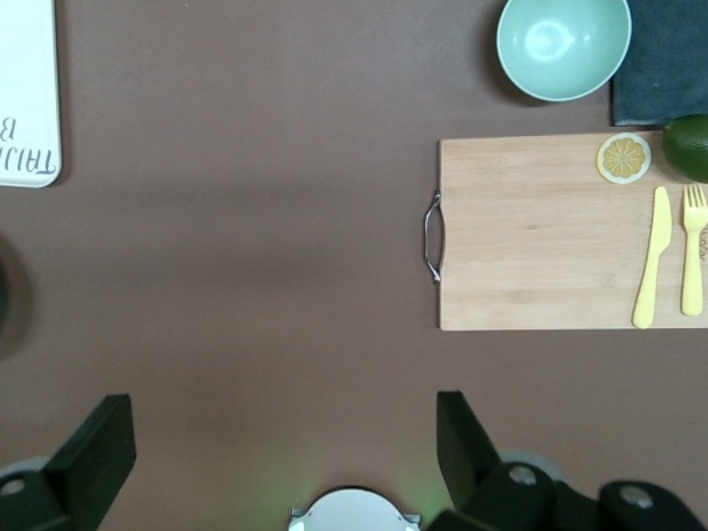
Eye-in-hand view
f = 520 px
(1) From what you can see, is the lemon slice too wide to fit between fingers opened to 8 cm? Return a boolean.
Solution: false
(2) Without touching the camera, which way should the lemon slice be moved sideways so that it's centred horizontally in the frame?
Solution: left
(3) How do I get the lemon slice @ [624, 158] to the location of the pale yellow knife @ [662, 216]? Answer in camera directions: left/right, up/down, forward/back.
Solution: right: 5 cm / down: 7 cm / forward: 1 cm
